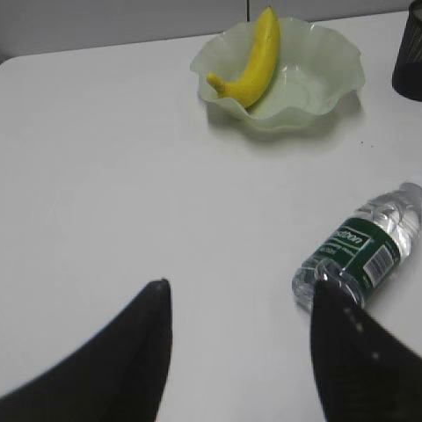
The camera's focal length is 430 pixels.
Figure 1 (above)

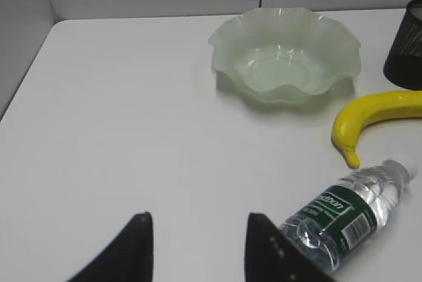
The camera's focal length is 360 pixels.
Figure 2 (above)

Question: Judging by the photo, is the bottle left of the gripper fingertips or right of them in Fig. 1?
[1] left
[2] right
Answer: 2

